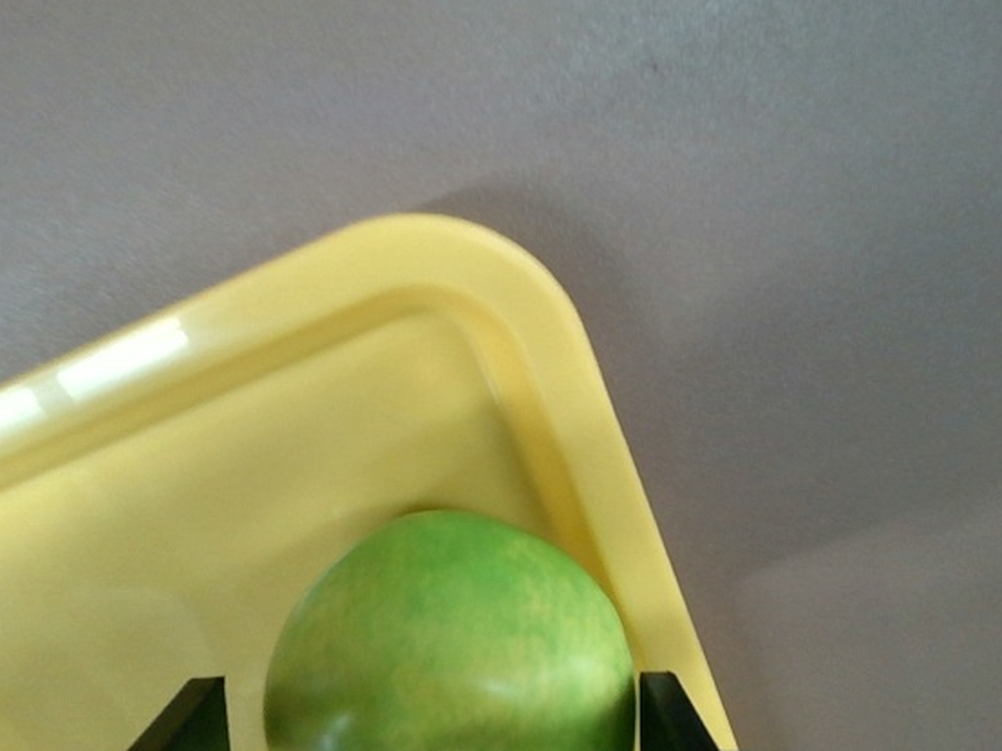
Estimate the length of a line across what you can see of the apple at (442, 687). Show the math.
Actual size ≈ 7.6 cm
Edge pixels: (266, 687), (635, 687)
Apparent size = 635 − 266 = 369 px
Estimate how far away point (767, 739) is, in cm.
21.6
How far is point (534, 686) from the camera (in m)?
0.129
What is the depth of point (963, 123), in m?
0.157
